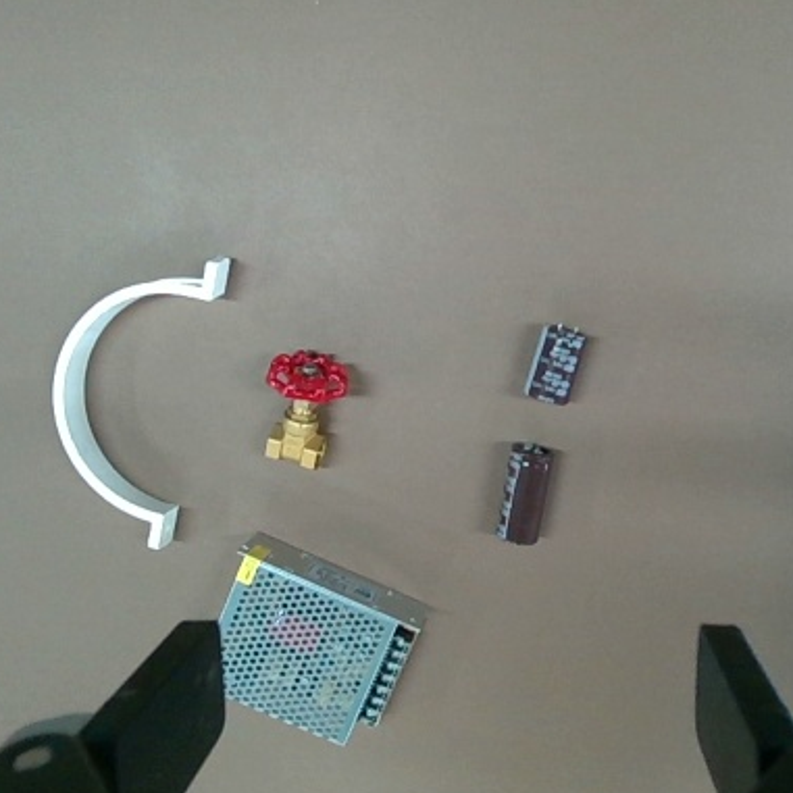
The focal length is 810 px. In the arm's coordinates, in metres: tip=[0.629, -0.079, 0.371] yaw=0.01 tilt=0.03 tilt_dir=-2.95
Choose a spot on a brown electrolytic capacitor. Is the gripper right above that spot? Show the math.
Brown electrolytic capacitor: pixel (529, 458)
Where the gripper would land: (510, 403)
Gap right in the image ≈ 0.013 m
Gap up in the image ≈ -0.032 m
Image right, in the arm's axes = (cos(yaw), sin(yaw)) = (cos(0.01), sin(0.01)) = (1.000, 0.010)
Image up, in the arm's axes = (-sin(yaw), cos(yaw)) = (-0.010, 1.000)
Move = gap right * image right + gap up * image up = 0.013 * (1.000, 0.010) + (-0.032) * (-0.010, 1.000) = (0.013, -0.032) m
Goal = tip + move = (0.629, -0.079) + (0.013, -0.032) = (0.642, -0.111) m
Length of the move = sqrt(0.013^2 + (-0.032)^2) = 0.035 m
Lined up (within 0.02 m)? 0.035 >= 0.02, so no
